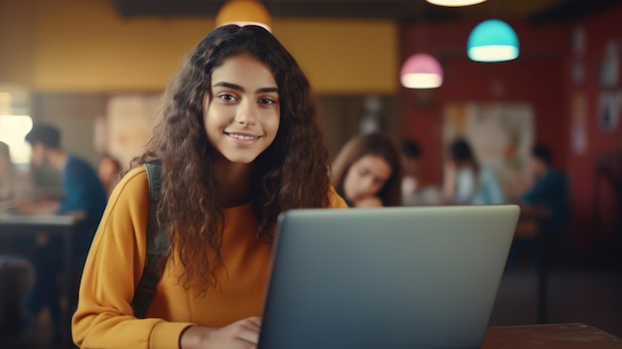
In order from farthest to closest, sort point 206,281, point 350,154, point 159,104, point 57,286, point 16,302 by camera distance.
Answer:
point 57,286
point 350,154
point 16,302
point 159,104
point 206,281

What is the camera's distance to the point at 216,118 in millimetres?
1390

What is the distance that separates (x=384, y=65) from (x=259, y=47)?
7.67 m

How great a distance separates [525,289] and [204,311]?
5475mm

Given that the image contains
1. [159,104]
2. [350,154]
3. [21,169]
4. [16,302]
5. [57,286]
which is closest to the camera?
[159,104]

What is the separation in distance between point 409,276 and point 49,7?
8.35m

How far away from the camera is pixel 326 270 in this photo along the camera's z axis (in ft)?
3.36

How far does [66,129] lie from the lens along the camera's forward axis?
27.7 feet

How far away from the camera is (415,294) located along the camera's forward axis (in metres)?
1.10

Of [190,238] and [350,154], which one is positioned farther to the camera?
[350,154]

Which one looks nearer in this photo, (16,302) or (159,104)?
(159,104)

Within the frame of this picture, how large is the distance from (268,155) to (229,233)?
203mm

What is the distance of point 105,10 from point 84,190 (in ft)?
14.1

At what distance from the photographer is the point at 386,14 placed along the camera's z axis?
8633 millimetres

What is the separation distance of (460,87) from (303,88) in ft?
25.8

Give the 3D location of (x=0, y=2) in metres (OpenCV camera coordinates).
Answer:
(-3.47, -1.92, 8.19)

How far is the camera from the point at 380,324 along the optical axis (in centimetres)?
109

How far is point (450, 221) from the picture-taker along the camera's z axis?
1081mm

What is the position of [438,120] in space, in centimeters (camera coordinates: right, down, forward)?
(159, -67, 914)

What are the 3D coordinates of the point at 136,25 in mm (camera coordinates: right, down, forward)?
(-2062, -1762, 8656)

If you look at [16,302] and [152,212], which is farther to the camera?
[16,302]

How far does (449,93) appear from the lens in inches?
360

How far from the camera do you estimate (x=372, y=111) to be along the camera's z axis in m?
8.96
